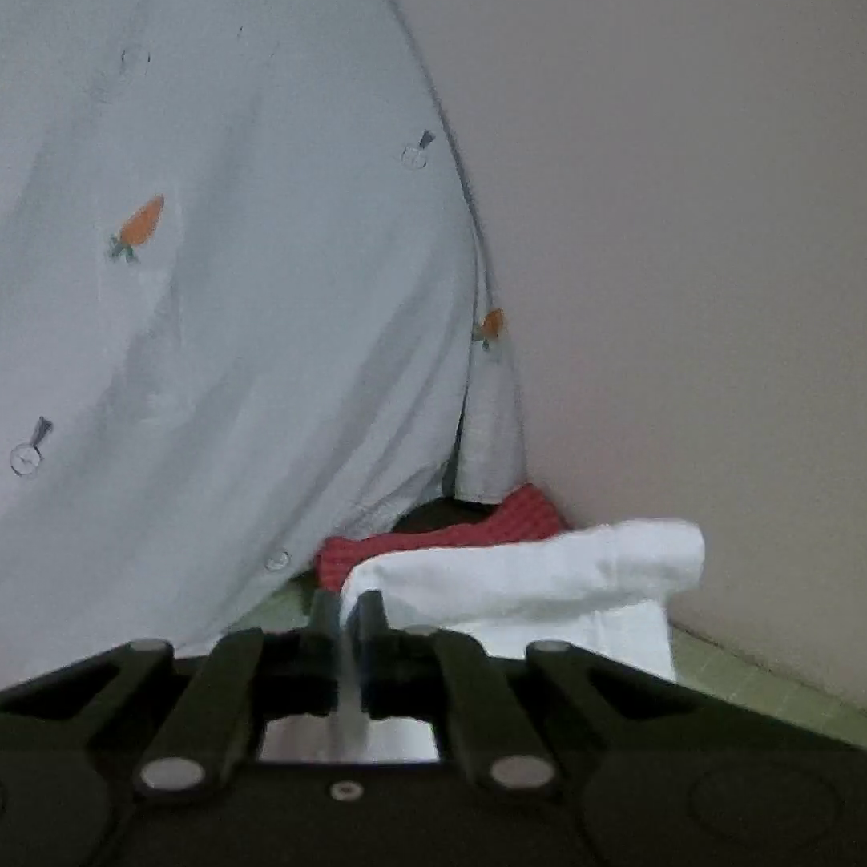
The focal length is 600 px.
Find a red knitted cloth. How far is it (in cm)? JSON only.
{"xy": [524, 518], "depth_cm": 63.5}
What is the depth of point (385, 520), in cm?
66.7
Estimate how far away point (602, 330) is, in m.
0.502
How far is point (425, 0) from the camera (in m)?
0.486
